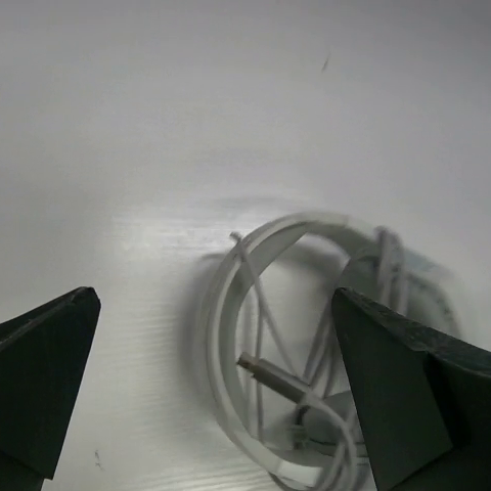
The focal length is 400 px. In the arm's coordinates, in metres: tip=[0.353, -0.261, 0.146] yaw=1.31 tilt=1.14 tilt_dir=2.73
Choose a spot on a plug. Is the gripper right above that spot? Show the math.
Plug: pixel (259, 364)
Where the gripper would land: (158, 318)
Offset right in the picture ≈ 0.055 m
Offset up in the picture ≈ -0.031 m
Picture right, in the arm's axes = (cos(yaw), sin(yaw)) = (cos(1.31), sin(1.31)) = (0.258, 0.966)
Picture up, in the arm's axes = (-sin(yaw), cos(yaw)) = (-0.966, 0.258)
Move = offset right × picture right + offset up × picture up = 0.055 × (0.258, 0.966) + (-0.031) × (-0.966, 0.258) = (0.044, 0.045) m
New position = tip + move = (0.353, -0.261) + (0.044, 0.045) = (0.397, -0.216) m
Distance to move = √(0.044² + 0.045²) = 0.063 m
Lined up (within 0.02 m)? 0.063 ≥ 0.02, so no
